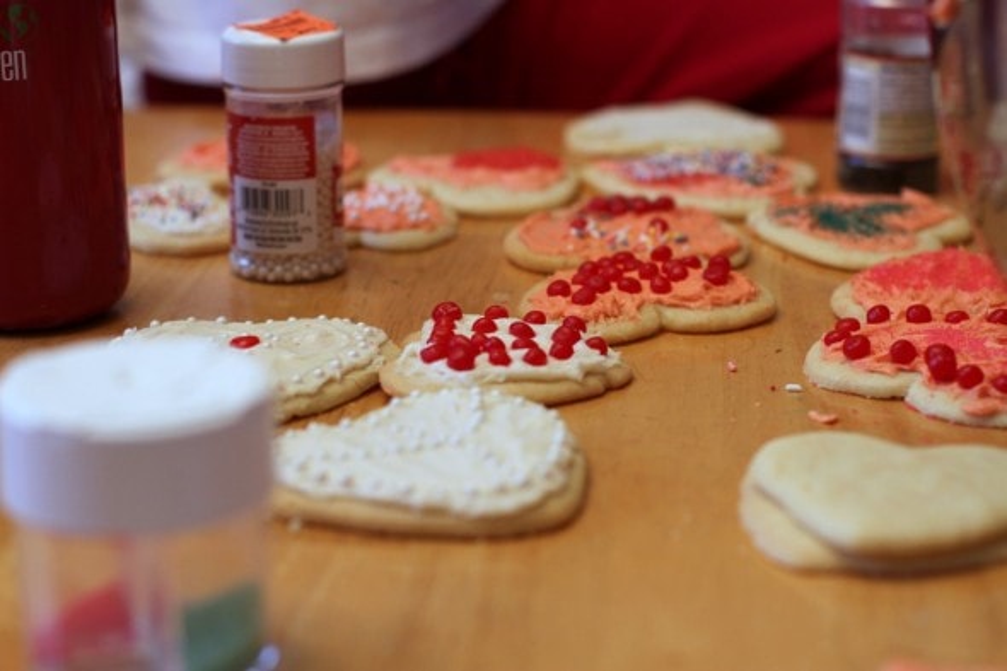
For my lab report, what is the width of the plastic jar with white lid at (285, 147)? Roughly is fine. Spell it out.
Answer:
Four centimetres
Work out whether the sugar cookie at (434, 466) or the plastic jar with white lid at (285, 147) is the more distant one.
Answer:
The plastic jar with white lid
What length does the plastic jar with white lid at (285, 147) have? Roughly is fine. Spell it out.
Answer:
Eight centimetres
